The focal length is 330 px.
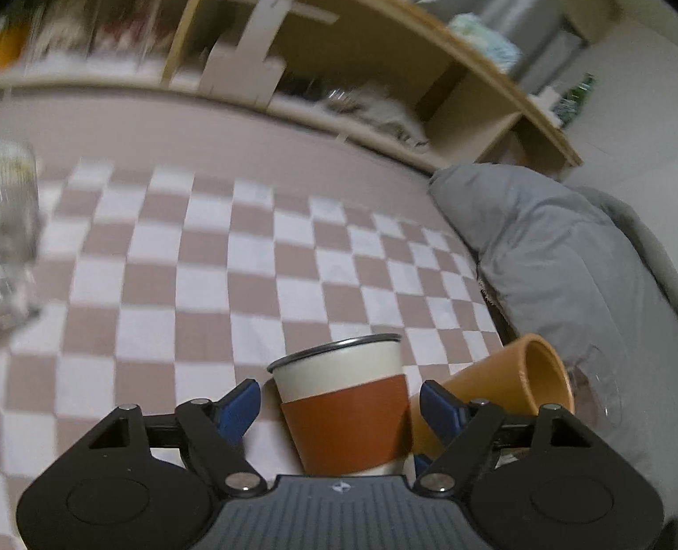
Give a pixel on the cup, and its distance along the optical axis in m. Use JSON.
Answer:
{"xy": [346, 410], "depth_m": 0.149}

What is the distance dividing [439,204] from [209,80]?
50.5cm

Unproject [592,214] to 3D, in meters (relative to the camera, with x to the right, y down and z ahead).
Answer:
(0.535, -0.146, 0.543)

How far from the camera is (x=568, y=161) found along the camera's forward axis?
771mm

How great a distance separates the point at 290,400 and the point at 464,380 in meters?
0.11

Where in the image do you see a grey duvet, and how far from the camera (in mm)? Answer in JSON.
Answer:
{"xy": [562, 260], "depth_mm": 478}

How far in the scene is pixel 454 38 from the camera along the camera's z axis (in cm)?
46.7

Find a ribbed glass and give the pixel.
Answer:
[10,207]

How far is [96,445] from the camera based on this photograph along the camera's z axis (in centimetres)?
6.4

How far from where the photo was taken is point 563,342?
429 millimetres

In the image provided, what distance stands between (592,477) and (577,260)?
56.2 cm

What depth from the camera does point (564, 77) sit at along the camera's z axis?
0.79 metres

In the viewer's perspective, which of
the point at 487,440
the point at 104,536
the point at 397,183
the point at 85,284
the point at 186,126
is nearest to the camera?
the point at 104,536

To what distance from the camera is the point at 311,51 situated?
659 mm

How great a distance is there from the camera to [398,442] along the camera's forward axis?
153mm

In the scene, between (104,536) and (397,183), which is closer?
(104,536)

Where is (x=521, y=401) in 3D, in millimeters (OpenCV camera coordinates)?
(99, 66, 148)

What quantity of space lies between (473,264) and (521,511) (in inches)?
24.98

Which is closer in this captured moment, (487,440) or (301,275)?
(487,440)

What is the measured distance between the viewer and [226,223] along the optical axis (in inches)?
10.70
